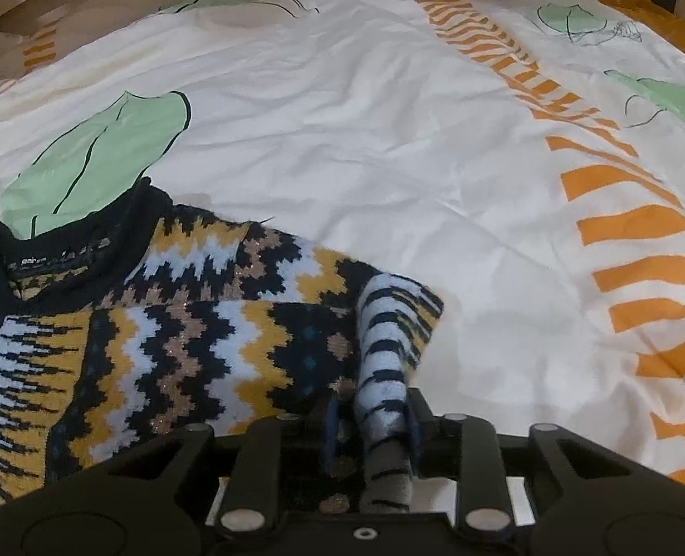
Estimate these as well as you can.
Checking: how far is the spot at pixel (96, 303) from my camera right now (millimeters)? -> 199 millimeters
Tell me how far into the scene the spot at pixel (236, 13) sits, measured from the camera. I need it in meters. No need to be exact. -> 0.48 meters
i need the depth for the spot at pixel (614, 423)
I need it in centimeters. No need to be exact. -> 13 centimeters
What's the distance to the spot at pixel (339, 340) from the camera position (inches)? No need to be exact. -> 6 inches
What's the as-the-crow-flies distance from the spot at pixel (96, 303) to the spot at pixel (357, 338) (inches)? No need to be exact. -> 6 inches
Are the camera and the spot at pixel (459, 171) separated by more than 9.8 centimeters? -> yes
